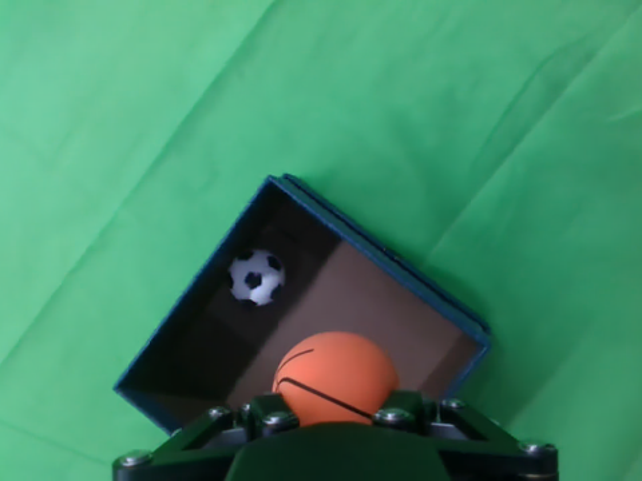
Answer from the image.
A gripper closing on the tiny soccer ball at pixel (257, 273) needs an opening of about 3.2 cm.
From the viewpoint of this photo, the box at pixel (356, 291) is 38.6 cm away.
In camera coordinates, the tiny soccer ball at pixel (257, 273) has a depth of 35.7 cm.
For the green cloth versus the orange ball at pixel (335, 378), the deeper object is the green cloth.
